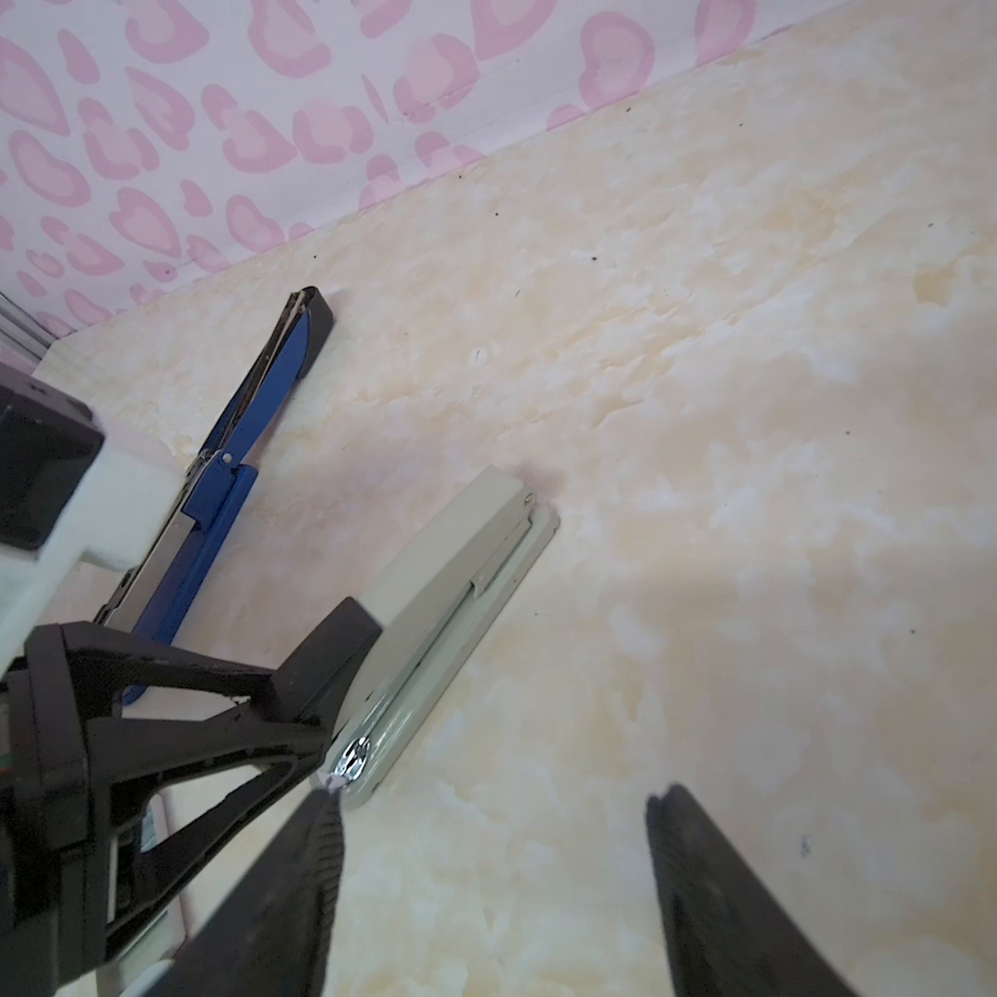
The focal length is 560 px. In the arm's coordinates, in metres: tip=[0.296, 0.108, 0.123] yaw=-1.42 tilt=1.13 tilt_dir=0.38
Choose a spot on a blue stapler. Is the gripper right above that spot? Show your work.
Blue stapler: pixel (155, 593)
Where the gripper would land: (643, 862)
Error right in the picture ≈ -0.267 m
Error up in the picture ≈ 0.139 m
Picture right, in the arm's axes = (cos(yaw), sin(yaw)) = (cos(-1.42), sin(-1.42)) = (0.150, -0.989)
Picture up, in the arm's axes = (-sin(yaw), cos(yaw)) = (0.989, 0.150)
Move = error right · picture right + error up · picture up = -0.267 · (0.150, -0.989) + 0.139 · (0.989, 0.150) = (0.097, 0.285) m
Target = tip + move = (0.296, 0.108) + (0.097, 0.285) = (0.393, 0.393) m
Length of the move = √(0.097² + 0.285²) = 0.301 m
Lined up (within 0.02 m)? 0.301 ≥ 0.02, so no
